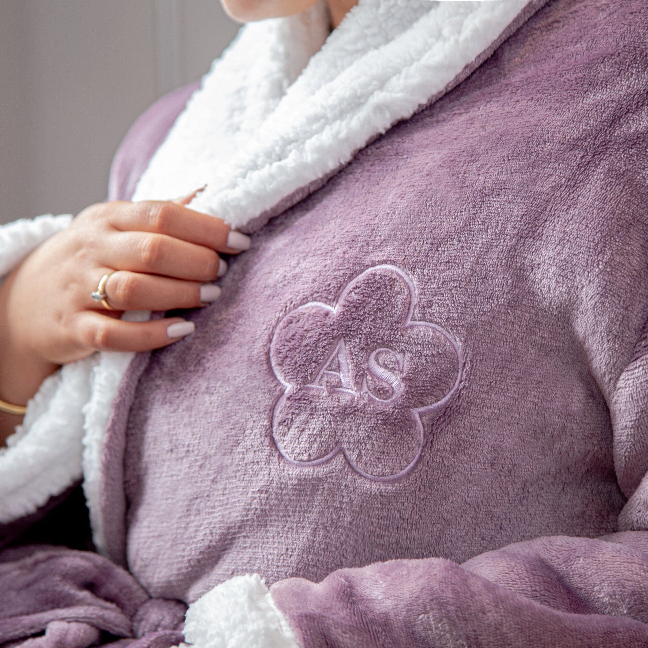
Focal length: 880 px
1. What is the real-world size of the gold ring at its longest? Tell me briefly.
Maybe 1.9 centimeters.
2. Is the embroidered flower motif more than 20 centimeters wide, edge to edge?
No
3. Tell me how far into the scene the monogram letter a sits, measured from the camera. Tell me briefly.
It's about 50.1 centimeters away.
